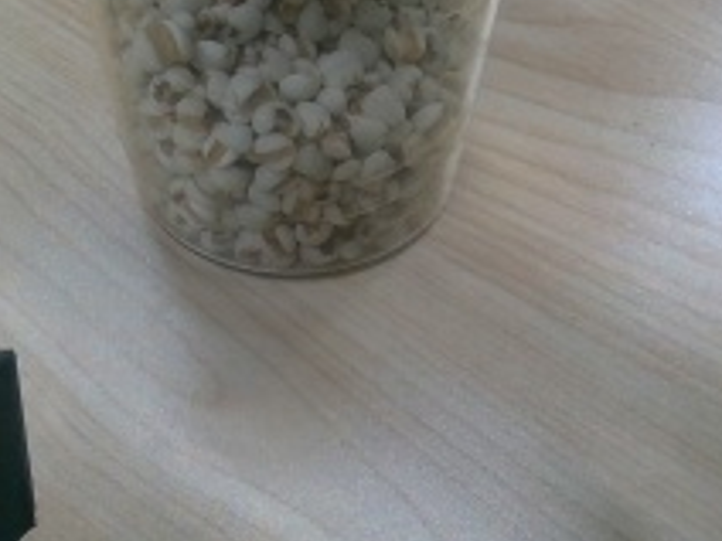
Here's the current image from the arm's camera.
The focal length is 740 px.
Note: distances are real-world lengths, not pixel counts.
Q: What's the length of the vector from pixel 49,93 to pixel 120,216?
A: Roughly 1.8 in.
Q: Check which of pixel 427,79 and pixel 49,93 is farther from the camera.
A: I think pixel 49,93.
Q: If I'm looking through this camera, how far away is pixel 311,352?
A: 5.8 in or so.
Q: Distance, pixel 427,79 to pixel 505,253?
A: Roughly 2.0 in.
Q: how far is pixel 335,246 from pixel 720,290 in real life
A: My estimate is 3.3 in.
